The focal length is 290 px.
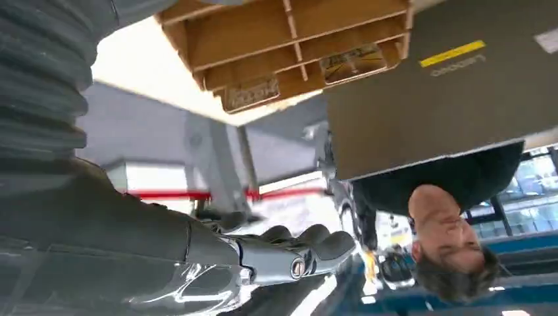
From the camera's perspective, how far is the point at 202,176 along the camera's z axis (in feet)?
5.42
